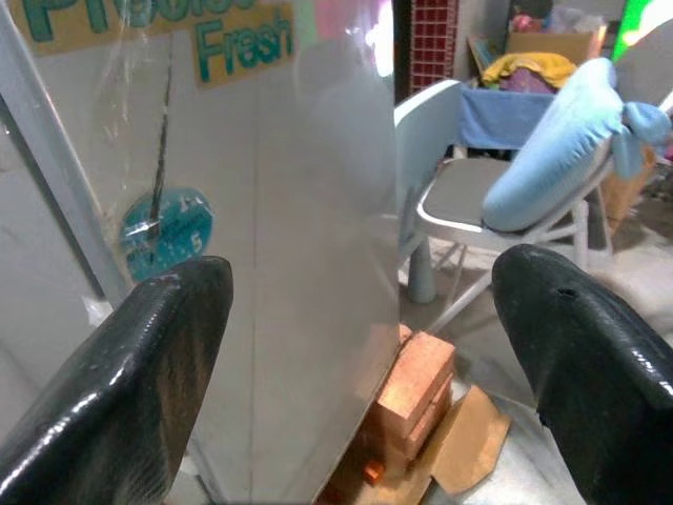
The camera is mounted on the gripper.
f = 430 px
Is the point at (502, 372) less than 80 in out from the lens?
yes
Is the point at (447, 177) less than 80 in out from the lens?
yes
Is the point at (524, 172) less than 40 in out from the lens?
yes
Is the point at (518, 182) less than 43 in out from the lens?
yes
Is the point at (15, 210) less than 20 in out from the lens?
yes
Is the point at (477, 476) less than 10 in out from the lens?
no
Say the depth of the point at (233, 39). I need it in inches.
approx. 11.9 in
